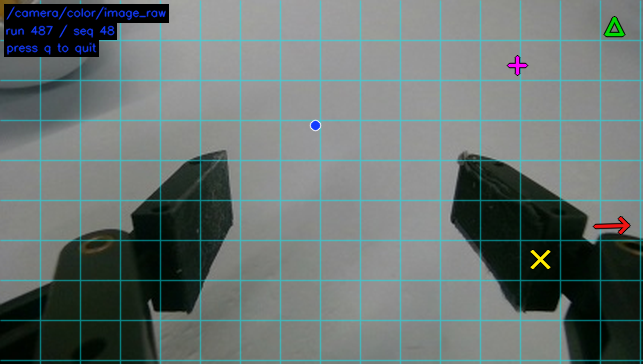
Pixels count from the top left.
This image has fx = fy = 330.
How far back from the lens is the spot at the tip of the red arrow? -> 20.0 cm
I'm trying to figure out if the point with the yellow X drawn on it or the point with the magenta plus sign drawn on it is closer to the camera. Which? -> The point with the yellow X drawn on it
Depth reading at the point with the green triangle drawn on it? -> 31.9 cm
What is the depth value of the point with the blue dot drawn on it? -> 19.0 cm
